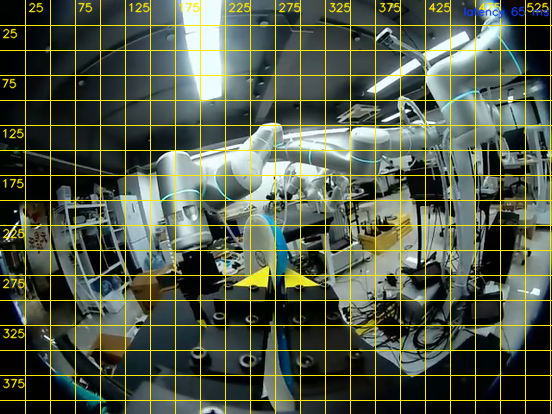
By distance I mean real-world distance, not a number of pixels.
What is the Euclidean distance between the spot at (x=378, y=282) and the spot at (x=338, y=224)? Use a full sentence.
The 3D distance between the spot at (x=378, y=282) and the spot at (x=338, y=224) comes to 84 cm.
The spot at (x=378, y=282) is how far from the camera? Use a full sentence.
From the lens, the spot at (x=378, y=282) is about 147 cm away.
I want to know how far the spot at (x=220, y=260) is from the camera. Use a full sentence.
The distance from the camera to the spot at (x=220, y=260) is 154 cm.
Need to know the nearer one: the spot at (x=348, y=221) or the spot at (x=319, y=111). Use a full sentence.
Between the spot at (x=348, y=221) and the spot at (x=319, y=111), the lens is nearest to the spot at (x=348, y=221).
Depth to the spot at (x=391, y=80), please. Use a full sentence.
In this image, the depth of the spot at (x=391, y=80) is roughly 225 cm.
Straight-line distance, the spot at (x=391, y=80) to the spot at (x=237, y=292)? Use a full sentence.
The spot at (x=391, y=80) and the spot at (x=237, y=292) sit about 374 cm from each other.
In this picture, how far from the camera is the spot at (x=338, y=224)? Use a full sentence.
The camera sees the spot at (x=338, y=224) at a depth of 206 cm.
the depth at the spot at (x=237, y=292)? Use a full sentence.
The distance from the camera to the spot at (x=237, y=292) comes out to 8 cm.
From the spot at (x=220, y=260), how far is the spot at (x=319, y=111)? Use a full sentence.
Taking depth into account, the spot at (x=220, y=260) and the spot at (x=319, y=111) are 504 cm apart.
